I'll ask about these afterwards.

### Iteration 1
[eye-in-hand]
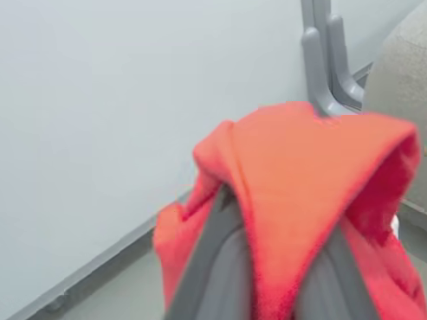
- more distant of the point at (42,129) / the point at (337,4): point at (337,4)

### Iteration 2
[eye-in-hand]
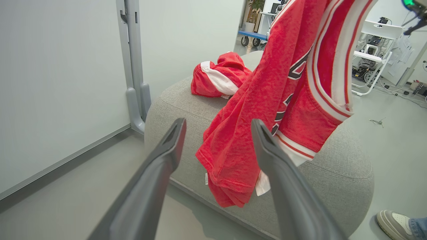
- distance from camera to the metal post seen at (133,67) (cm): 59
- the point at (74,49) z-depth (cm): 40
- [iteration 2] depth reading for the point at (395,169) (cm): 76
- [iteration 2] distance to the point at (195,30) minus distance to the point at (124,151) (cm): 18

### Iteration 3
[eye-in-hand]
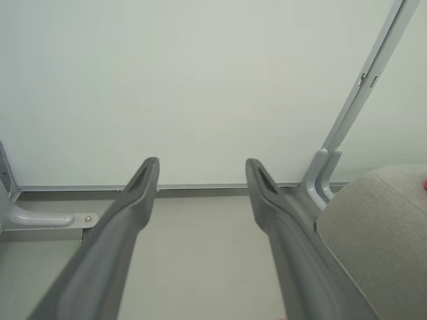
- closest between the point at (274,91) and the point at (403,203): point at (403,203)
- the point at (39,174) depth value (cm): 50
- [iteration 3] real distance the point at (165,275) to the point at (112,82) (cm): 45

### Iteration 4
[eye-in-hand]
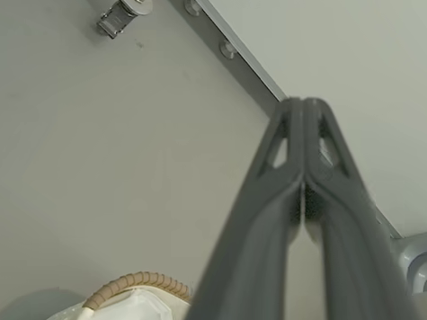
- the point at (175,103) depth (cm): 66
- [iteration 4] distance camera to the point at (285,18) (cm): 63
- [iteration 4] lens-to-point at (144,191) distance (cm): 59
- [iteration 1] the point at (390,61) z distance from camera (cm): 47
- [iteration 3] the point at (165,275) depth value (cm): 50
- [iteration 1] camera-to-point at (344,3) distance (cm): 72
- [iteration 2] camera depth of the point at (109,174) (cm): 52
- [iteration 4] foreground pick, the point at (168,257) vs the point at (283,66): point at (168,257)
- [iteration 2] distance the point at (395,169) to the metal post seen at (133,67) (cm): 128
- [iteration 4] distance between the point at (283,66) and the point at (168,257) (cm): 33
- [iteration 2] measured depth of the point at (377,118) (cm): 133
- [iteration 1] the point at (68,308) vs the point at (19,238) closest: point at (19,238)
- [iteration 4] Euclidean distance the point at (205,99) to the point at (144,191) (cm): 19
